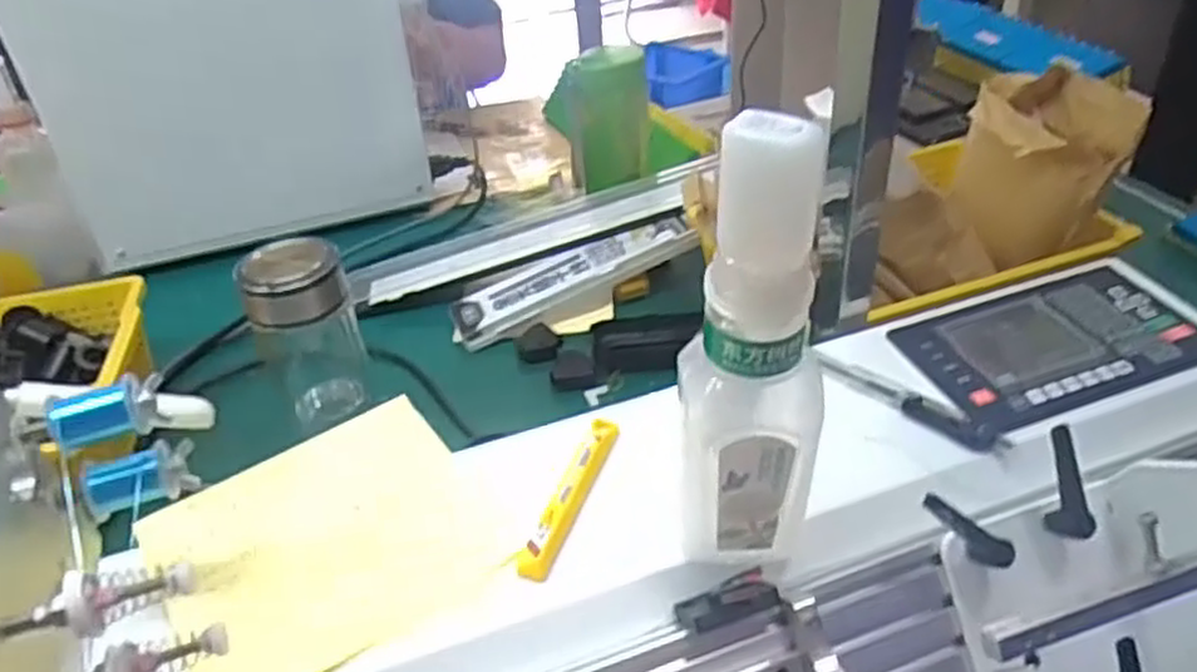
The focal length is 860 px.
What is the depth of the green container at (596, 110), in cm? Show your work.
Opposite edges: (598, 46), (598, 191)
Actual size ≈ 14.7 cm
Apparent size = 191 - 46 = 145 px
Distance = focal length * actual size / apparent size = 860 * 14.7 / 145 = 87.2 cm
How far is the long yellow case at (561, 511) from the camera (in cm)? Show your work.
Opposite edges: (608, 419), (525, 578)
Actual size ≈ 9.1 cm
Apparent size = sqrt((608 - 525)^2 + (578 - 419)^2) = 179 px
Distance = focal length * actual size / apparent size = 860 * 9.1 / 179 = 43.7 cm
